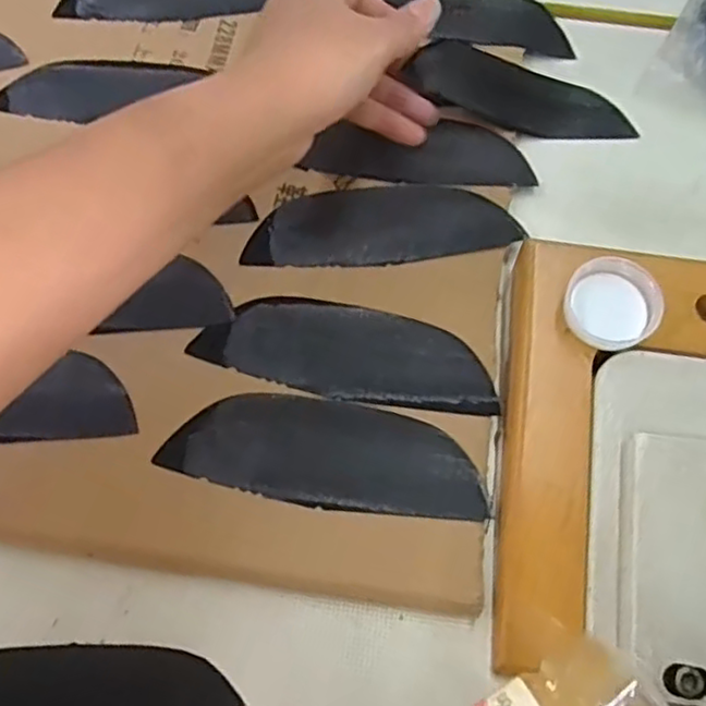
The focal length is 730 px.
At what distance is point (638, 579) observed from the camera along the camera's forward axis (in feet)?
0.918

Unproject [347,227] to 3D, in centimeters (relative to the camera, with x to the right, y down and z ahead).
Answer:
(-0.3, -6.3, 36.4)

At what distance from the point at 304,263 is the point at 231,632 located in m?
0.170

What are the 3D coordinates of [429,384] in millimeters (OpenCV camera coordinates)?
(35, 14, 327)

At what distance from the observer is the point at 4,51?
0.409m

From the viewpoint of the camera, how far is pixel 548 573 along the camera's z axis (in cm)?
28.9

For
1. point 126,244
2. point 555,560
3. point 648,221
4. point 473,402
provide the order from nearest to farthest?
point 126,244 → point 555,560 → point 473,402 → point 648,221

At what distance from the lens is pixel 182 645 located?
28.3cm

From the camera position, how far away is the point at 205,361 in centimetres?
32.9

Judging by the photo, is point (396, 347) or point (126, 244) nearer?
point (126, 244)

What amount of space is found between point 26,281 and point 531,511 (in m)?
0.208

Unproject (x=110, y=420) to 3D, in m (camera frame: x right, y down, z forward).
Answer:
(-0.104, 0.029, 0.312)

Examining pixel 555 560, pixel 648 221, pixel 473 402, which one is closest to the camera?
pixel 555 560

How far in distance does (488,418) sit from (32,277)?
0.195 metres

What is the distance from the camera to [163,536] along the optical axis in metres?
0.298

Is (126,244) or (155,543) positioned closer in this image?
(126,244)

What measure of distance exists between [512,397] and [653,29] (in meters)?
0.268

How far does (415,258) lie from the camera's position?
1.178 feet

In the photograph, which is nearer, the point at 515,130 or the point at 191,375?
the point at 191,375

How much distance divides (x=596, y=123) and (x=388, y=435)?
0.224 metres

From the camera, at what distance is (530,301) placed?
0.332 meters

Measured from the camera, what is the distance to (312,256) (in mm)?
356

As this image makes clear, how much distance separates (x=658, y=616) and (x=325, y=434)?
0.149 meters
